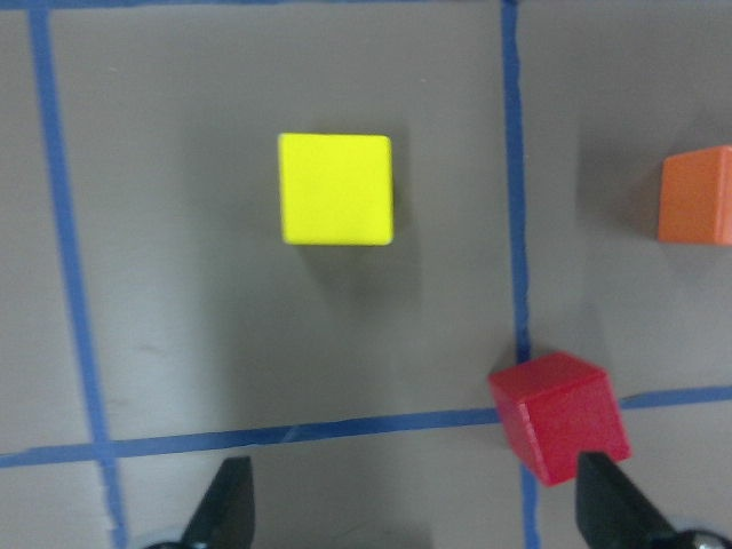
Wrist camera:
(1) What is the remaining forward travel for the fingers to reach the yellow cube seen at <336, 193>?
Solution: I'd say 0.095 m.
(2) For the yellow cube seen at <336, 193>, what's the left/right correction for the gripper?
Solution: Around 0.028 m to the left.
